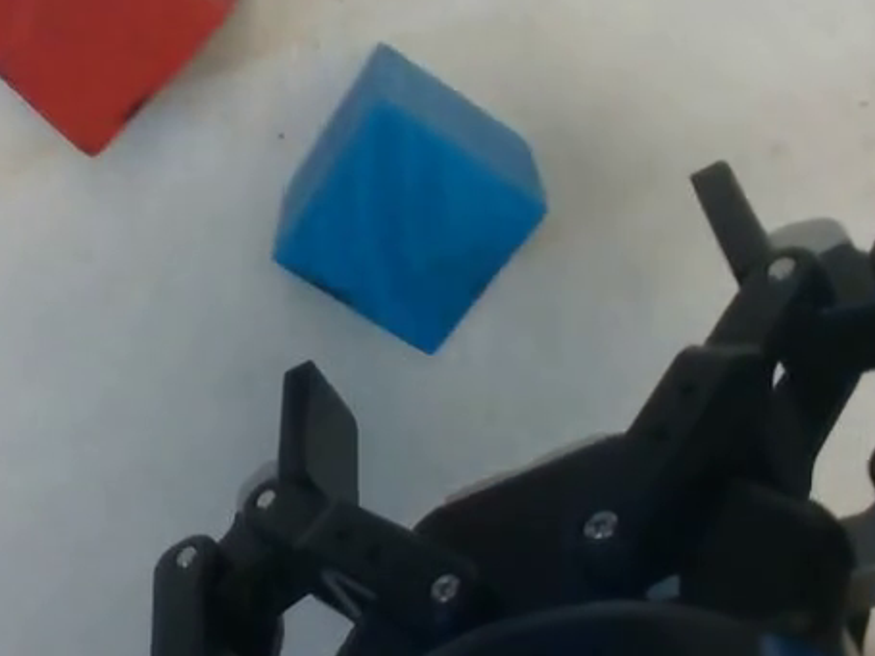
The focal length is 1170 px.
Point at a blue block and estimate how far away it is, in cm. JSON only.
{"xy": [416, 193], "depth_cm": 27.6}
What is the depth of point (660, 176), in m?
0.326
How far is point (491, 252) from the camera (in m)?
0.282
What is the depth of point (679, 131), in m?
0.319
